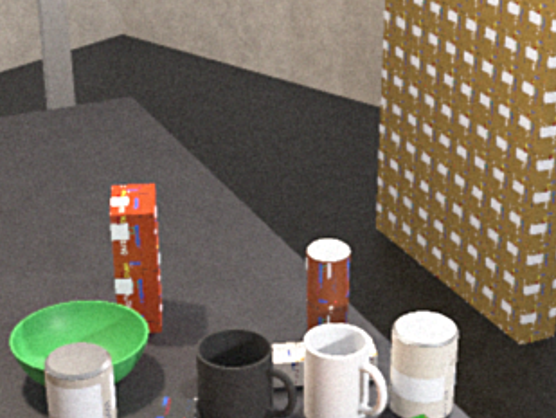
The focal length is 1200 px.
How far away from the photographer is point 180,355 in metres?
1.523

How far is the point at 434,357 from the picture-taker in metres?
1.347

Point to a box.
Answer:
(137, 251)

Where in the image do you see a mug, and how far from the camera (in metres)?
(339, 377), 1.348 metres

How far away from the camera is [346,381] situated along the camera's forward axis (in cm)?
135.2

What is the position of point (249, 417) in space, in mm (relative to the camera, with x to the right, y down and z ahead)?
(-33, 236, 1353)

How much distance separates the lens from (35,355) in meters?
1.486

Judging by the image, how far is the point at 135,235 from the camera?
59.53 inches

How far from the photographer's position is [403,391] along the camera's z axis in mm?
1376

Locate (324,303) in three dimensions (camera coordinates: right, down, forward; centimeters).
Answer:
(5.9, 11.8, 150.4)

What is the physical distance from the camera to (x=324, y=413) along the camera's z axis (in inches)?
54.05

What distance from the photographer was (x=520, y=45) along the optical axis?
9.376 feet
